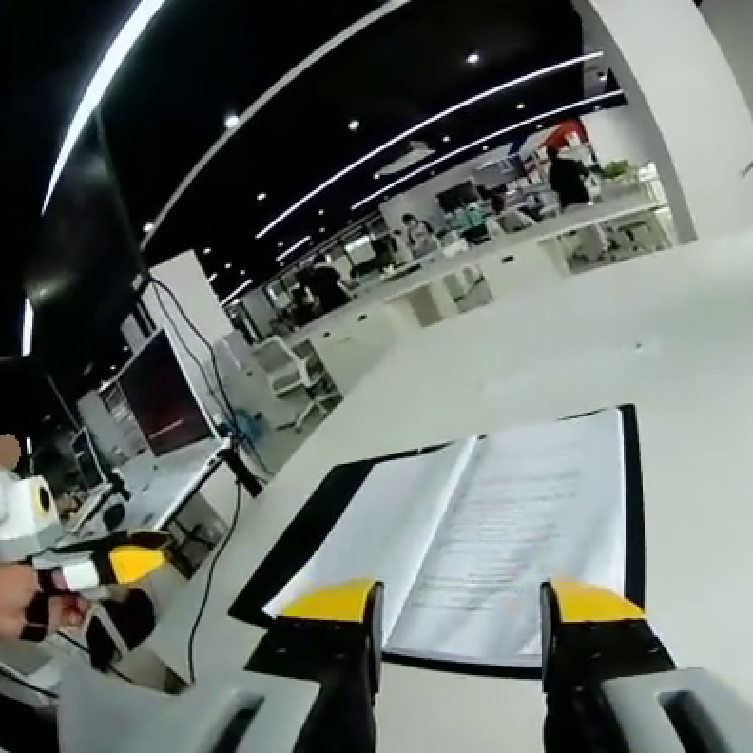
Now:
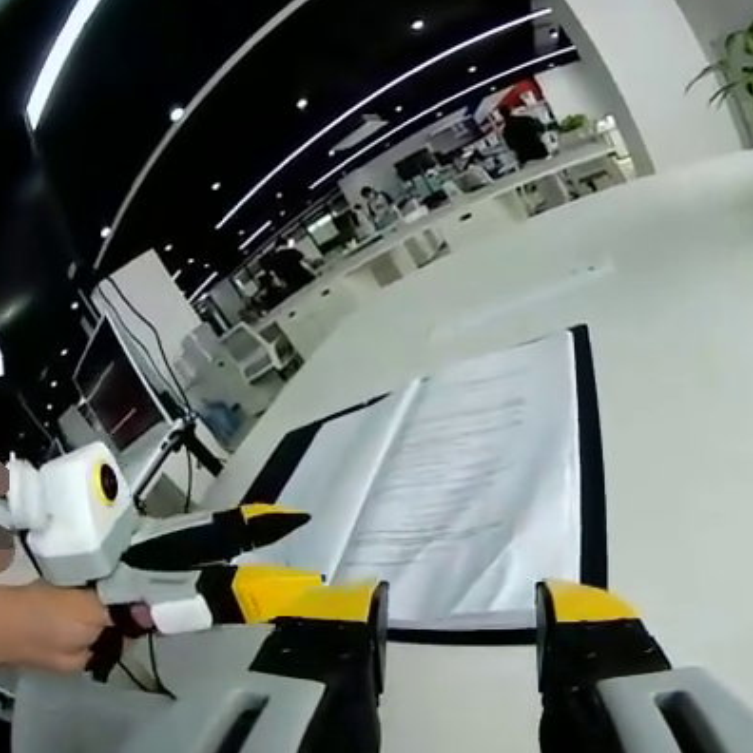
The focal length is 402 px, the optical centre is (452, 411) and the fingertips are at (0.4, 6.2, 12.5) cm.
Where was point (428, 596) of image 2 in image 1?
[497, 638]
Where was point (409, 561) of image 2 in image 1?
[477, 608]
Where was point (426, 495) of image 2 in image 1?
[491, 551]
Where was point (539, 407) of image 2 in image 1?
[591, 482]
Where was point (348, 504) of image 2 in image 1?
[413, 550]
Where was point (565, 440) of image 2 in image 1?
[614, 514]
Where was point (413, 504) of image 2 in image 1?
[479, 558]
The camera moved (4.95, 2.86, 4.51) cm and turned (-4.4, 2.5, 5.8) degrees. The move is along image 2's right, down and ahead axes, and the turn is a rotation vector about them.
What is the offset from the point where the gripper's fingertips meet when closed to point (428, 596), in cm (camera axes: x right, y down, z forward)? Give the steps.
Match in image 1: (497, 638)
Lens distortion: too large to triangulate
Estimated depth ~ 22.3 cm
Right of the camera ~ -1.4 cm
Down from the camera ~ 11.1 cm
From the fingertips = (right, down, depth) - fingertips = (-1.4, 11.1, 22.3) - (0.4, 6.2, 12.5) = (-1.8, 4.9, 9.8) cm
Between the fingers? no
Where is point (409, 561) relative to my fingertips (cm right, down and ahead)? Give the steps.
Match in image 1: (477, 608)
Lens distortion: too large to triangulate
Estimated depth ~ 25.5 cm
Right of the camera ~ -2.8 cm
Down from the camera ~ 10.1 cm
From the fingertips = (right, down, depth) - fingertips = (-2.8, 10.1, 25.5) - (0.4, 6.2, 12.5) = (-3.2, 3.9, 13.0) cm
Between the fingers? no
